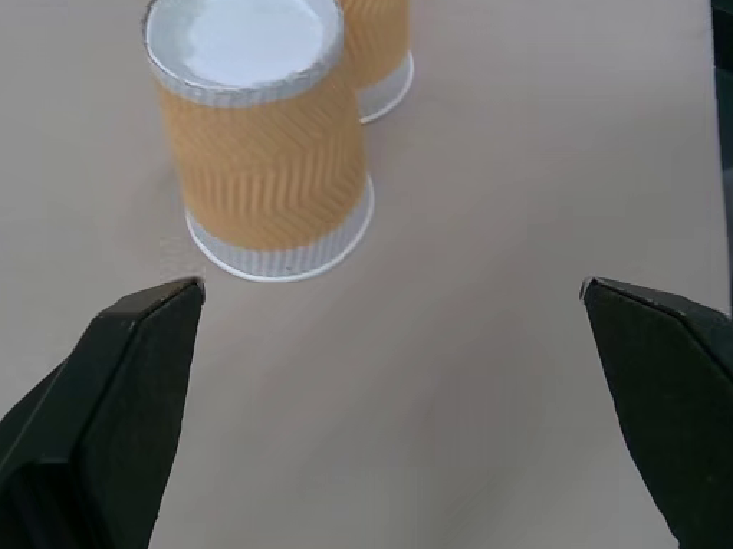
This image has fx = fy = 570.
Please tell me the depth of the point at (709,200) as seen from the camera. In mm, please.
224mm
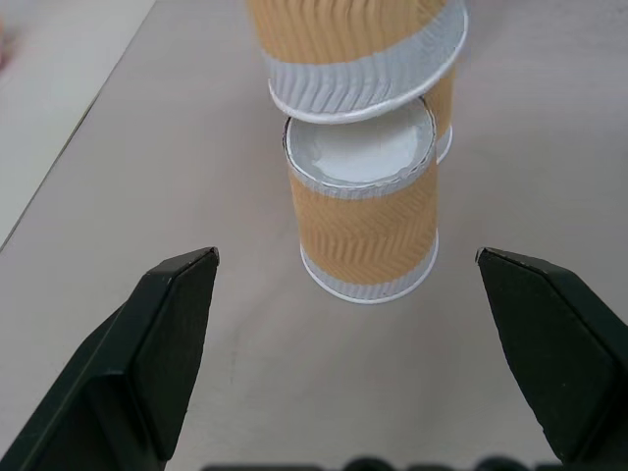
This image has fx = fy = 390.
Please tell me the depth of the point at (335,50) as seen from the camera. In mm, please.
105mm
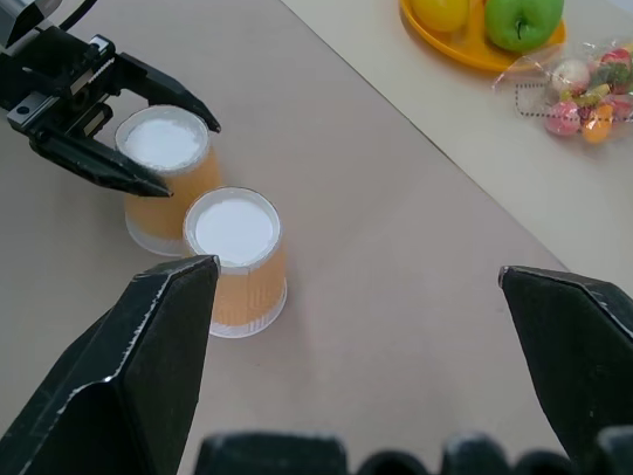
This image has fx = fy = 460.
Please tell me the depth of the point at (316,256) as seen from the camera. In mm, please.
353mm
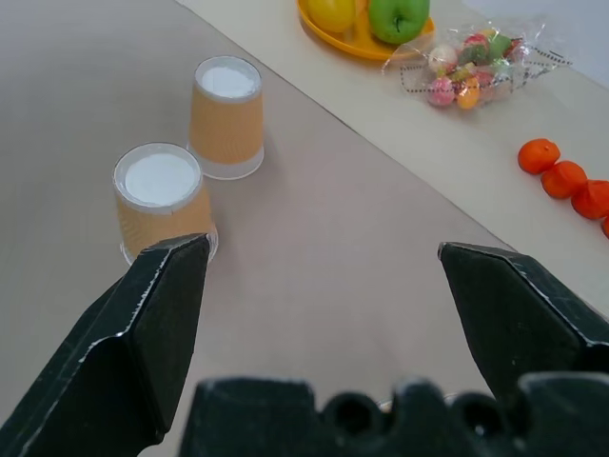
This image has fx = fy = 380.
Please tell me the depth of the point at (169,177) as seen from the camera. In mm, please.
237mm
